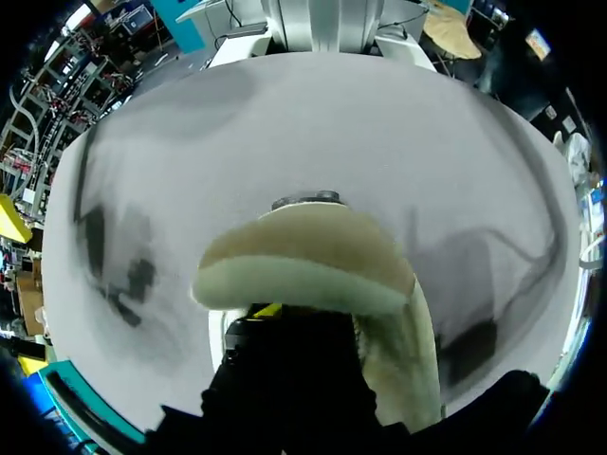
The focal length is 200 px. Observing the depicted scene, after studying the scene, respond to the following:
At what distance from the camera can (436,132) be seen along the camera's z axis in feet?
0.497

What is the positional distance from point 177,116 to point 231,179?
0.136 meters

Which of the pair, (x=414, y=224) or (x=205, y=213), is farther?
(x=205, y=213)

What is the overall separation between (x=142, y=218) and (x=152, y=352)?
148mm

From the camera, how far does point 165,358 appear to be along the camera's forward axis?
0.141m

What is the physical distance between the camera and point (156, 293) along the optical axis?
154 millimetres

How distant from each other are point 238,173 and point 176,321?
0.148 m

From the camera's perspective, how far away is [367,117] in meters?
0.161

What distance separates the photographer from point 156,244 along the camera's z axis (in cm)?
16.2

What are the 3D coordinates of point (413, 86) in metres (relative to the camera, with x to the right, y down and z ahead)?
(0.140, -0.166, 0.164)

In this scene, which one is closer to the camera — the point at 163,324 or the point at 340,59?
the point at 163,324

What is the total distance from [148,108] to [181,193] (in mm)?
197

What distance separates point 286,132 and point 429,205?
5.50 inches

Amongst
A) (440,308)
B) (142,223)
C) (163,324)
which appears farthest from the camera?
(142,223)

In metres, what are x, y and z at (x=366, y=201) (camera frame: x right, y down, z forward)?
(0.055, -0.019, 0.148)

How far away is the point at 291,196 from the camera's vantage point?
0.508 feet

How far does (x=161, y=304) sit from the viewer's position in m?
0.151

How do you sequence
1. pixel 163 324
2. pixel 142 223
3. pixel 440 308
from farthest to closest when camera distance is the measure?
pixel 142 223, pixel 163 324, pixel 440 308

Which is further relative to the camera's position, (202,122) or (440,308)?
(202,122)

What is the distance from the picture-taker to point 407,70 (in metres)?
0.169

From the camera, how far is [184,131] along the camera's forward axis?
0.183 meters

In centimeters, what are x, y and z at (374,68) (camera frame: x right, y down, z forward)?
(9.5, -19.1, 17.3)
